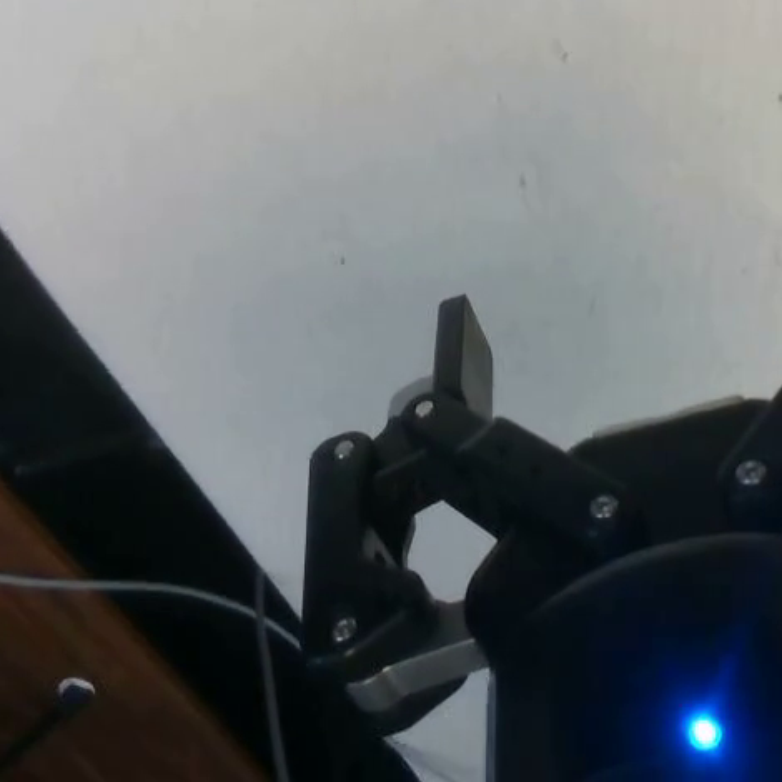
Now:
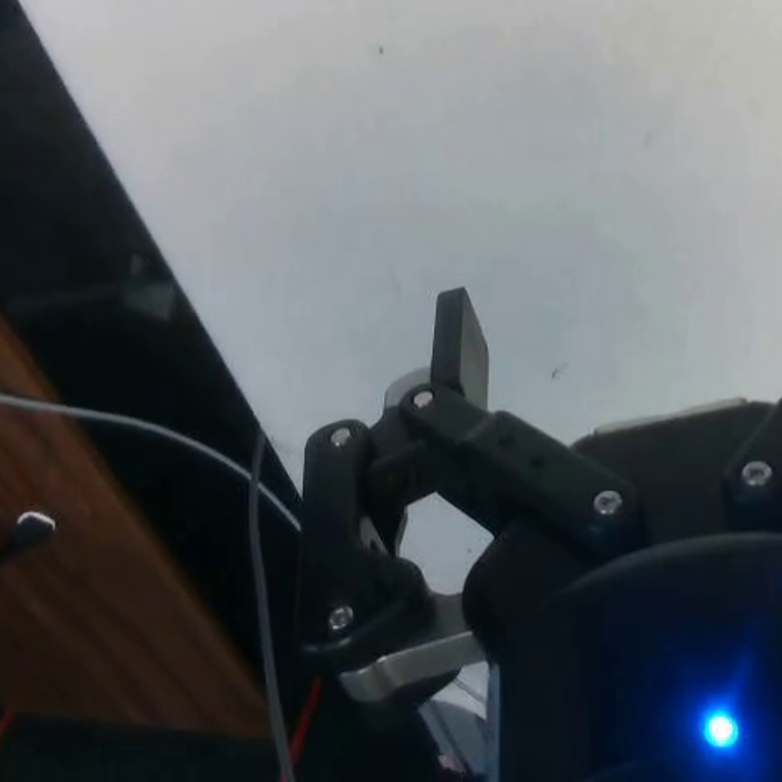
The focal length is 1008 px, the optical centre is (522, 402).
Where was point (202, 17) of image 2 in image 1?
[173, 246]
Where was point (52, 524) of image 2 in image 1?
[91, 689]
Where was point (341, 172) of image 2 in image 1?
[315, 356]
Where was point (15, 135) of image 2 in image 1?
[18, 355]
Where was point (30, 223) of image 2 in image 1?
[41, 425]
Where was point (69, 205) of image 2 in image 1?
[74, 407]
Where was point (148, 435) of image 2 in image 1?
[171, 596]
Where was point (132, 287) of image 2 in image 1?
[139, 469]
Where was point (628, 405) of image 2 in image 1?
hidden
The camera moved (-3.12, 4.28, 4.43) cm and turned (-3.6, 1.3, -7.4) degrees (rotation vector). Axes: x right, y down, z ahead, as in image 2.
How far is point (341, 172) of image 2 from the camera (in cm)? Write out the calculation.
Match in image 1: (315, 356)
Lens distortion: small
With the camera's turn undone = (315, 356) rotated by (3.6, -1.3, 7.4) degrees = (302, 264)
Parallax in y = 264 - 172 = 92 px
Pixels from centre = 264 - 402 = -138 px
Depth = (focal length * move down - pixels from centre * move ahead) / parallax = (1008 * 4.28 - (-138) * 4.43) / 92 = (4314.24 - (-611.34)) / 92 = 4925.58 / 92 = 53.5 cm
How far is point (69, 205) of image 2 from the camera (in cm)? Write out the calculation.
Match in image 1: (74, 407)
Lens distortion: small
With the camera's turn undone = (74, 407) rotated by (3.6, -1.3, 7.4) degrees = (52, 283)
Parallax in y = 283 - 205 = 78 px
Pixels from centre = 283 - 402 = -119 px
Depth = (focal length * move down - pixels from centre * move ahead) / parallax = (1008 * 4.28 - (-119) * 4.43) / 78 = (4314.24 - (-527.17)) / 78 = 4841.41 / 78 = 62.1 cm
